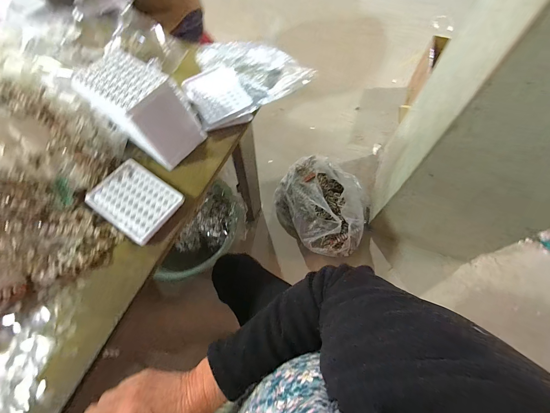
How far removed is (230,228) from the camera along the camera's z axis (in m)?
1.00

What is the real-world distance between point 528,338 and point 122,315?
4.522 feet

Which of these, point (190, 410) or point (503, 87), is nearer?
point (190, 410)

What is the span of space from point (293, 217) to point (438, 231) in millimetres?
538

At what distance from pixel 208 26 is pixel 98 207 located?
2.59 meters

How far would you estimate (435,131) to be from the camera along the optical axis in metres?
0.71

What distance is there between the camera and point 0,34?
0.55 meters

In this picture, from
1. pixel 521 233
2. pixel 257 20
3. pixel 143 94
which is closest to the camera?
pixel 143 94

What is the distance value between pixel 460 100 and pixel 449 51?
34.5cm

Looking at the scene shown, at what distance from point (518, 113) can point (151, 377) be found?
789mm

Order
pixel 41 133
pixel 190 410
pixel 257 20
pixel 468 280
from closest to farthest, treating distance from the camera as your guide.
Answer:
pixel 190 410 < pixel 41 133 < pixel 468 280 < pixel 257 20

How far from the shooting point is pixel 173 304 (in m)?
1.11

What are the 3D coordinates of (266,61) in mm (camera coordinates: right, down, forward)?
(-20, -324, 601)

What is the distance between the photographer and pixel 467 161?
0.71 m

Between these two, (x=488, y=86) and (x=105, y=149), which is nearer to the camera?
(x=105, y=149)

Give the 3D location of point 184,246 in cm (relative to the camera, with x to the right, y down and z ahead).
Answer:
(-36.3, 15.9, 106.8)

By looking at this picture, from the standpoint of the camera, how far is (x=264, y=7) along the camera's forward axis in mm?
2207

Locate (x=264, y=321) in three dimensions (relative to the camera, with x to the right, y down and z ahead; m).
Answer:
(-0.013, 0.138, 0.322)

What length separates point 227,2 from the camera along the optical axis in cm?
233.4

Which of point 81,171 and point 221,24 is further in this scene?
point 221,24

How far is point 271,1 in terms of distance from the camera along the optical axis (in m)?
2.17

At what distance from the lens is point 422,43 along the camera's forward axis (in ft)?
5.48

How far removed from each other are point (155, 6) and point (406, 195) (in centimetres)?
95.4
